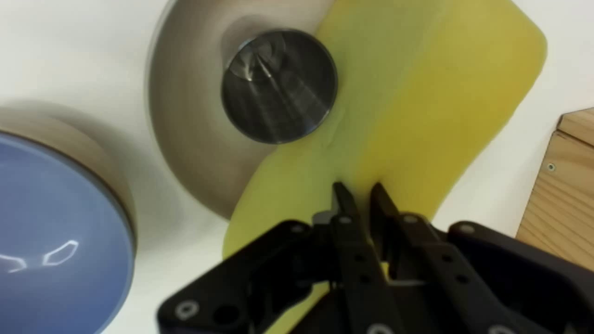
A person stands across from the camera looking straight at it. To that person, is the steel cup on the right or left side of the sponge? right
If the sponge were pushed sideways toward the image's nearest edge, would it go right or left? right
